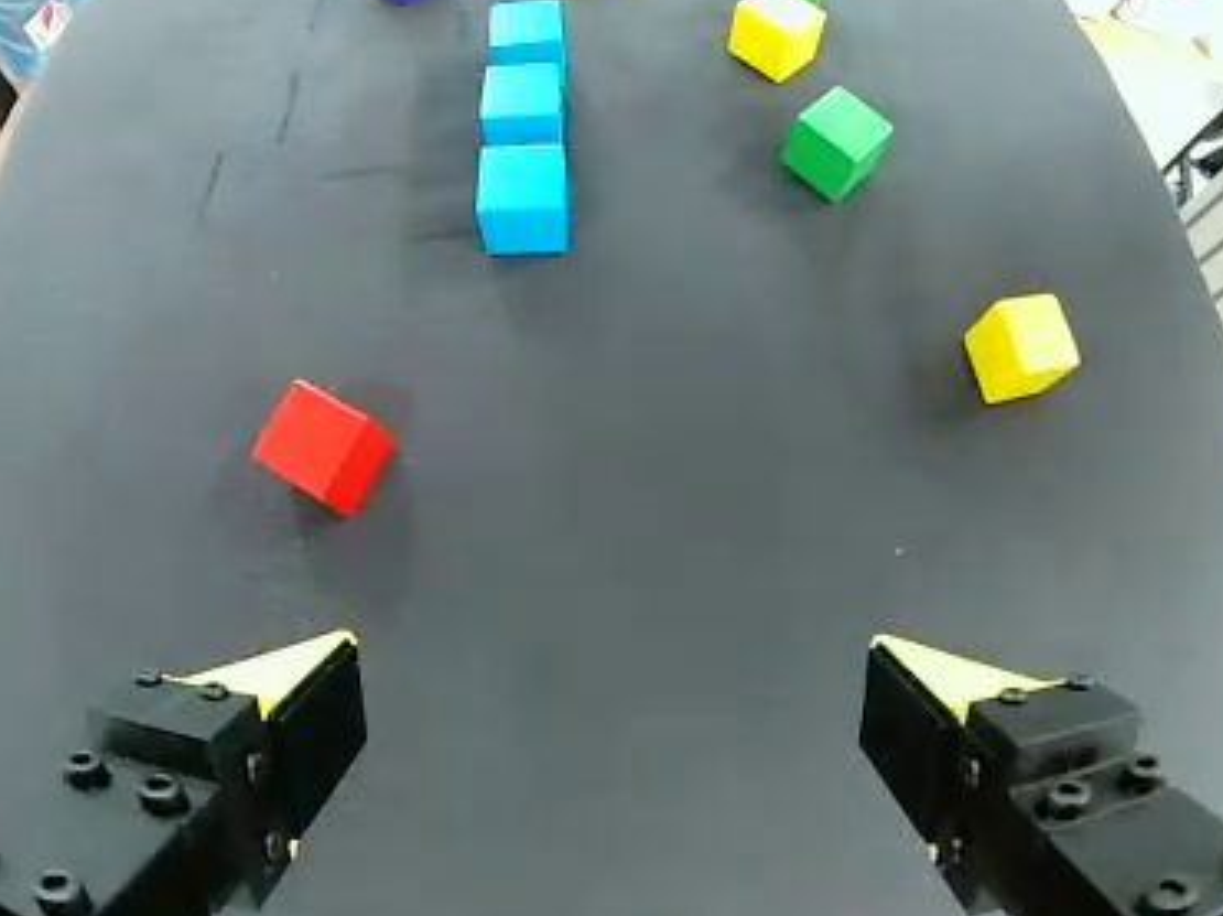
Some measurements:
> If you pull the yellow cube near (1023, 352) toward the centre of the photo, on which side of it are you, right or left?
Left
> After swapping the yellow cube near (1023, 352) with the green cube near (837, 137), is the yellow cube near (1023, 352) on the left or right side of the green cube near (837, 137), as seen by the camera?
Left
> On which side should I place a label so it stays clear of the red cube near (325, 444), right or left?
Right
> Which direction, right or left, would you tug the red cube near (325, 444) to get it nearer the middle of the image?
Right
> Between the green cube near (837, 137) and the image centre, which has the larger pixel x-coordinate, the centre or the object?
The object
